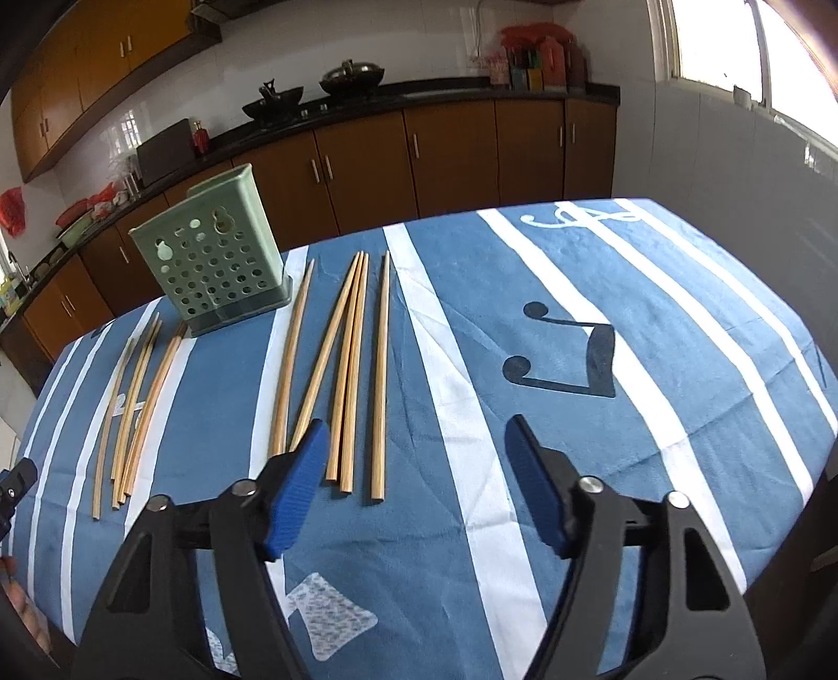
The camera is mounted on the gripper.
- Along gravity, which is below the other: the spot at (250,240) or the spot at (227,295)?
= spot at (227,295)
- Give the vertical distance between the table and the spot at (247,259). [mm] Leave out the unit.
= 63
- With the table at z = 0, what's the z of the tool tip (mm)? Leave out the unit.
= 62
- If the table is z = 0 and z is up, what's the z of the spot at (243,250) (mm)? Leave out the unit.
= 74
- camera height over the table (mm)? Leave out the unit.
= 178
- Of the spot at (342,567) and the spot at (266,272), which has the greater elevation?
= spot at (266,272)
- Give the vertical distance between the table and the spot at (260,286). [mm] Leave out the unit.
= 30
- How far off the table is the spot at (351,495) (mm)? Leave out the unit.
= 0
